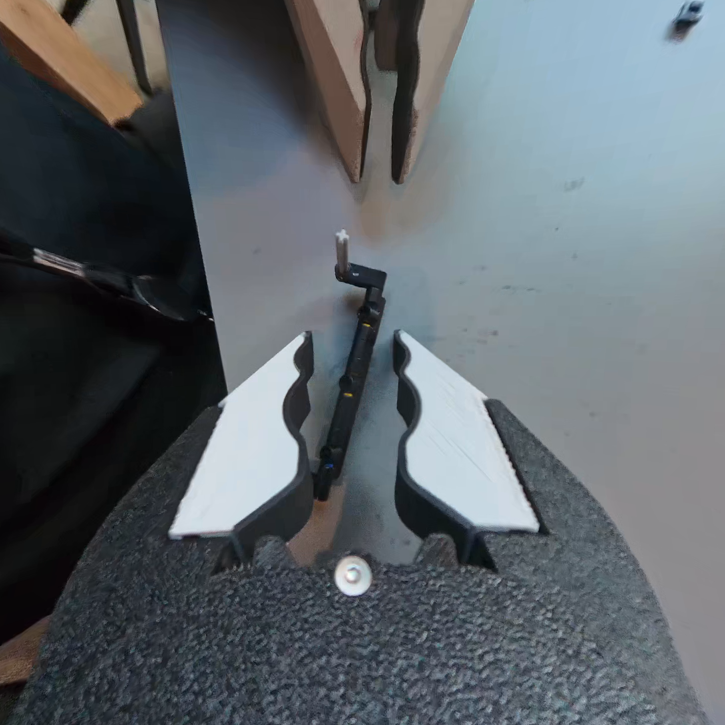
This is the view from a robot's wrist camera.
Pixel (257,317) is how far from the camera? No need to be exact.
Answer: roughly 17 cm
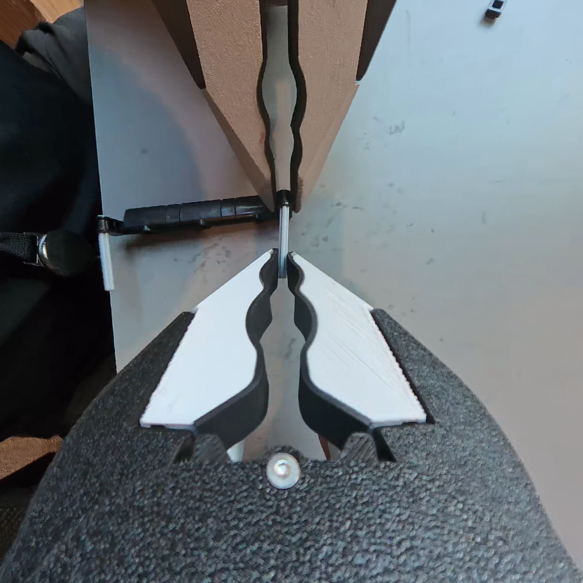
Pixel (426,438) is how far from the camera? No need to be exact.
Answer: roughly 6 cm
